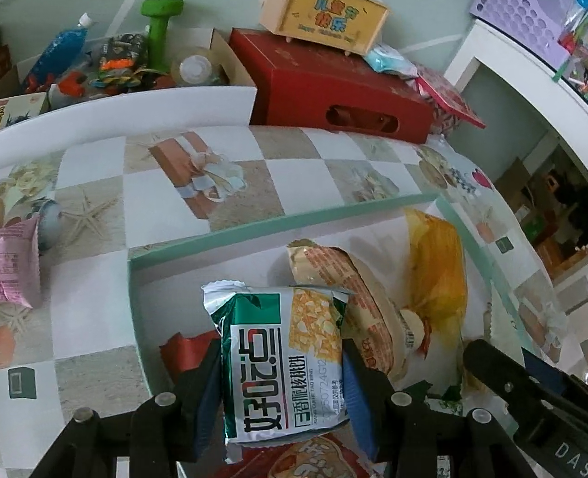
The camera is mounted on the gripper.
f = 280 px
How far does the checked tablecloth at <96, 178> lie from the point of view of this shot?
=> 18.5 cm
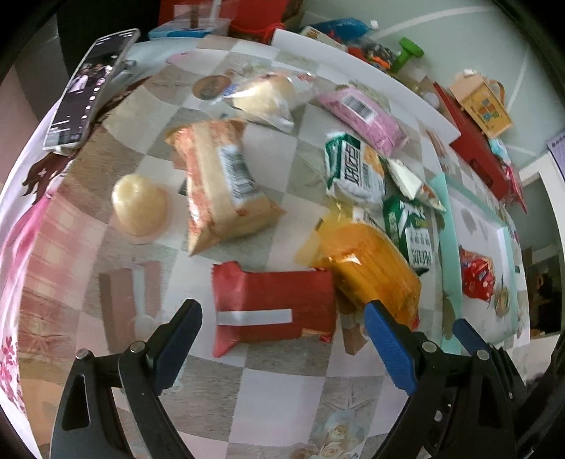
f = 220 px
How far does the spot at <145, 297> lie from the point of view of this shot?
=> 12.3 cm
